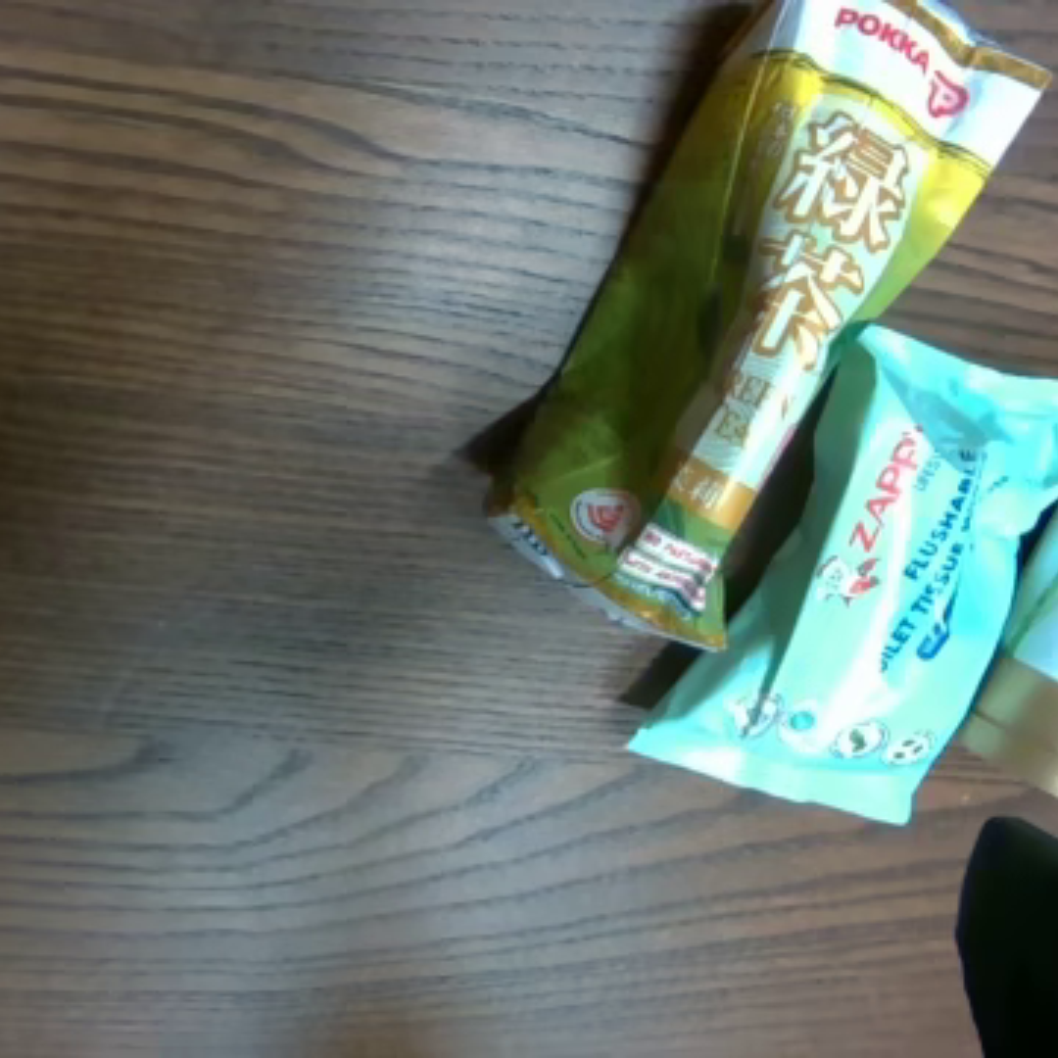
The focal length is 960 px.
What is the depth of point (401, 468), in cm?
23.2
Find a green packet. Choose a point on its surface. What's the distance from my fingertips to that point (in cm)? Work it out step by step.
Where the fingertips would meet: at (435, 871), depth ≈ 9.5 cm
Green packet: at (809, 715), depth ≈ 23.1 cm
Ahead = object depth - fingertip depth = 23.1 - 9.5 = 13.6 cm
Right of the fingertips ≈ 8.9 cm
Down from the fingertips ≈ 1.0 cm
Total distance = √(ahead² + right² + down²) = √(13.6² + 8.9² + 1.0²) = 16.3 cm
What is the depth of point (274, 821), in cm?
25.6
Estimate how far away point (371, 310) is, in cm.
22.1
